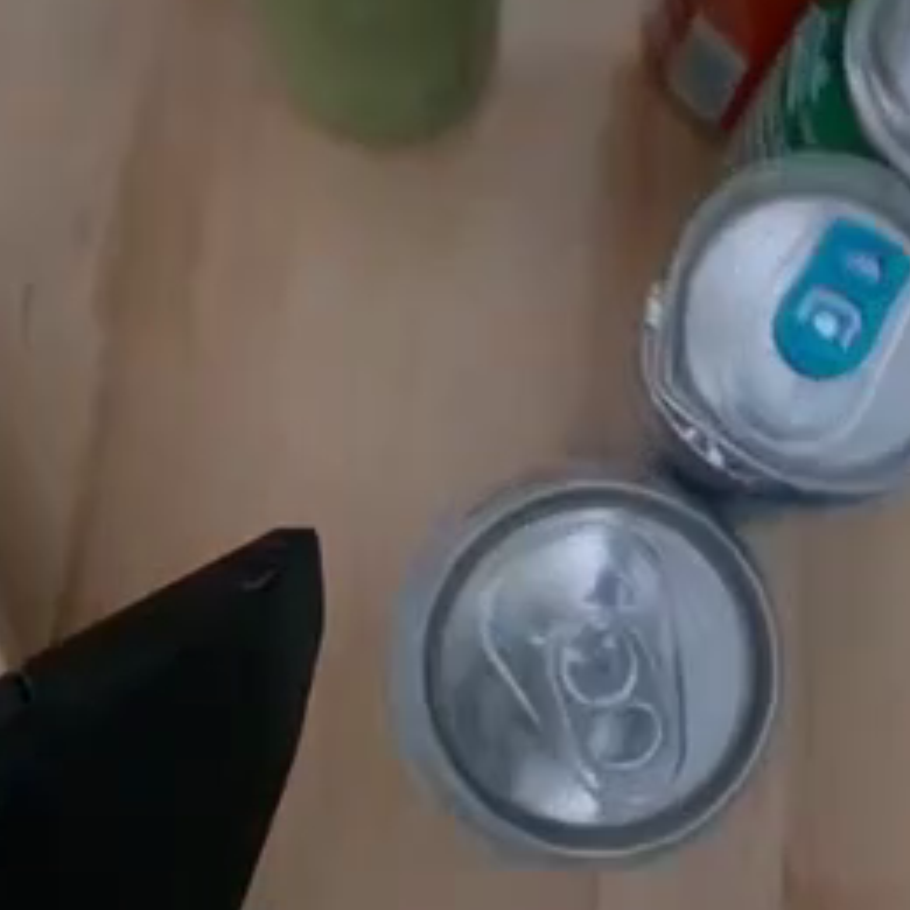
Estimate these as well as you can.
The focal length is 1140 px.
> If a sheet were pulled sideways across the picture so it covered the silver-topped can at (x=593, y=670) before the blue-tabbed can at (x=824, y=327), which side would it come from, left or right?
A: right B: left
B
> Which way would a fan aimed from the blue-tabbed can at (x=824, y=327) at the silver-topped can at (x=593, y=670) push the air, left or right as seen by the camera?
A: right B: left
B
